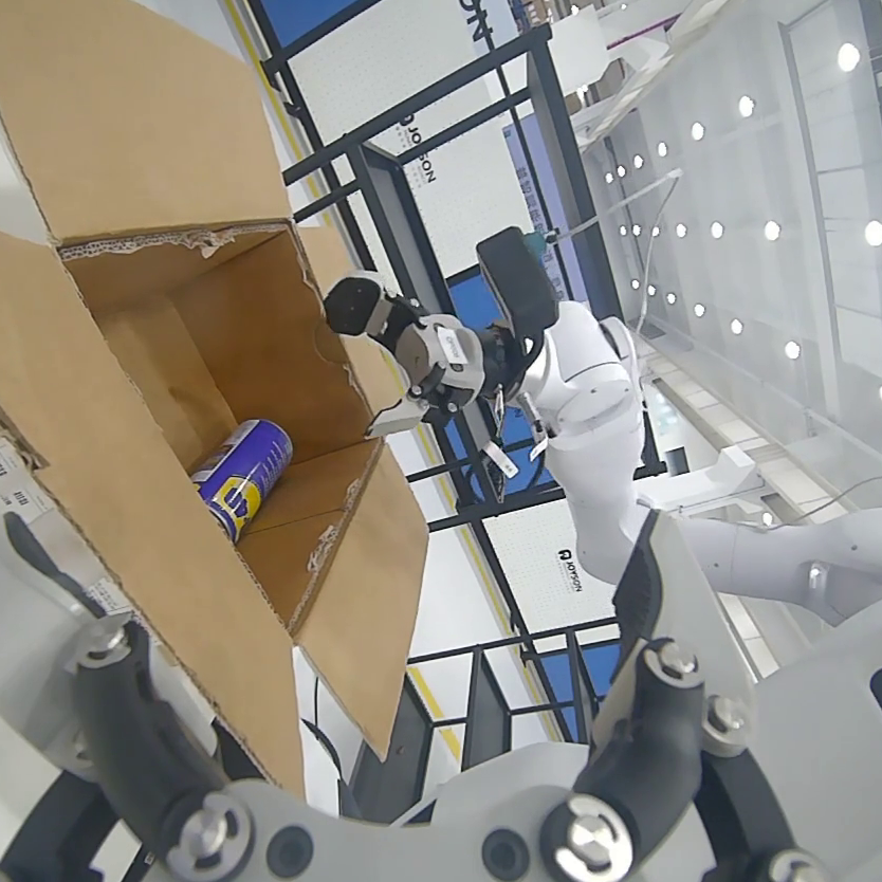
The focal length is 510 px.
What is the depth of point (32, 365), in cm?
15.1
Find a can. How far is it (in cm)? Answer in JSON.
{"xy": [249, 461], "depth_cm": 46.0}
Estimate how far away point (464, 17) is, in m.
2.394
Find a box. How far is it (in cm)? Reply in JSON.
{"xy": [103, 87], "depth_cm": 24.1}
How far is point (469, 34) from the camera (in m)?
2.425
